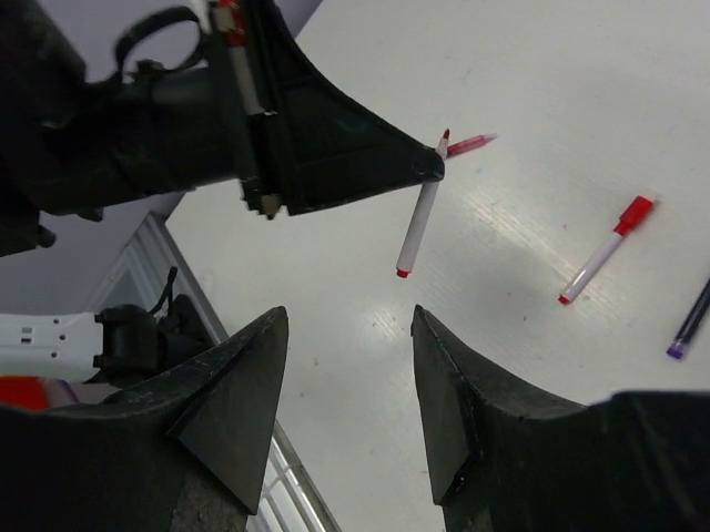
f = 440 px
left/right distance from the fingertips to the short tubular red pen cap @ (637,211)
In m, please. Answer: Should be 0.223 m right.
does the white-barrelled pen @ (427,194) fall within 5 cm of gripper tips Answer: No
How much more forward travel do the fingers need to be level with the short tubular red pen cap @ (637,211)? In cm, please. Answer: 17.4 cm or so.
